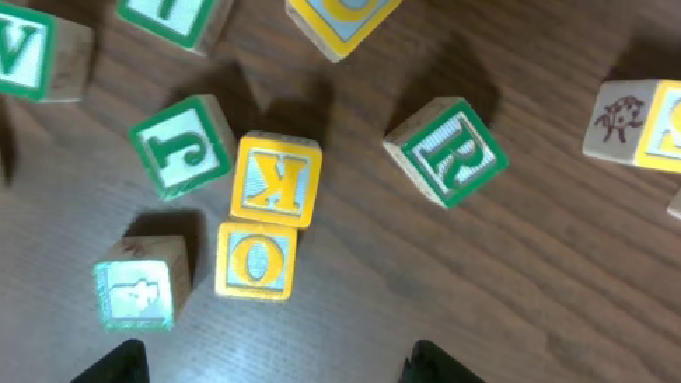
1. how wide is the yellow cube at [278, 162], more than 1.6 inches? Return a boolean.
False
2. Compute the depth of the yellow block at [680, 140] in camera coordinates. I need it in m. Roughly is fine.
Approximately 0.16 meters.
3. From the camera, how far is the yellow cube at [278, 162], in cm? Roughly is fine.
Depth: 16 centimeters.
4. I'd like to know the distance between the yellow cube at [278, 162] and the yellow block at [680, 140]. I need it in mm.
Around 141 millimeters.
